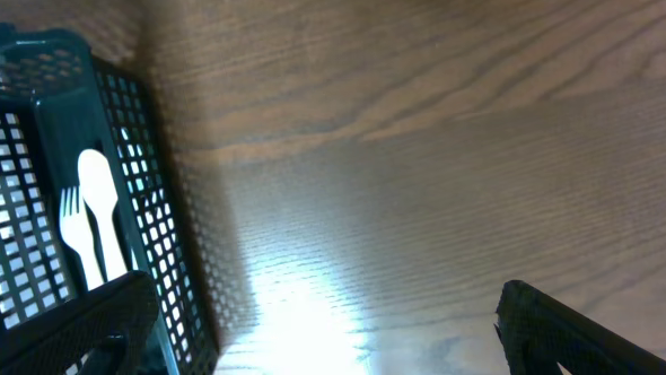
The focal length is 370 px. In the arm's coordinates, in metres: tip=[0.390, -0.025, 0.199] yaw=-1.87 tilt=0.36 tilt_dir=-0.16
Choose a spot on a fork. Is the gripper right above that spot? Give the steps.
Fork: pixel (75, 229)
Going straight down, the gripper lands at: (338, 193)
Gap right in the picture ≈ -0.223 m
Gap up in the picture ≈ -0.033 m
Picture right, in the arm's axes = (cos(yaw), sin(yaw)) = (cos(-1.87), sin(-1.87)) = (-0.295, -0.956)
Picture up, in the arm's axes = (-sin(yaw), cos(yaw)) = (0.956, -0.295)
Move = gap right × picture right + gap up × picture up = -0.223 × (-0.295, -0.956) + (-0.033) × (0.956, -0.295) = (0.034, 0.223) m
Goal = tip + move = (0.390, -0.025) + (0.034, 0.223) = (0.424, 0.198) m
Length of the move = √(0.034² + 0.223²) = 0.226 m
Lined up (within 0.02 m)? 0.226 ≥ 0.02, so no
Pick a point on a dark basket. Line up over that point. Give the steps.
Dark basket: pixel (54, 104)
Going straight down, the gripper lands at: (338, 193)
Gap right in the picture ≈ -0.240 m
Gap up in the picture ≈ 0.072 m
Picture right, in the arm's axes = (cos(yaw), sin(yaw)) = (cos(-1.87), sin(-1.87)) = (-0.295, -0.956)
Picture up, in the arm's axes = (-sin(yaw), cos(yaw)) = (0.956, -0.295)
Move = gap right × picture right + gap up × picture up = -0.240 × (-0.295, -0.956) + 0.072 × (0.956, -0.295) = (0.140, 0.208) m
Goal = tip + move = (0.390, -0.025) + (0.140, 0.208) = (0.530, 0.183) m
Length of the move = √(0.140² + 0.208²) = 0.251 m
Already lined up (within 0.02 m)? 0.251 ≥ 0.02, so no
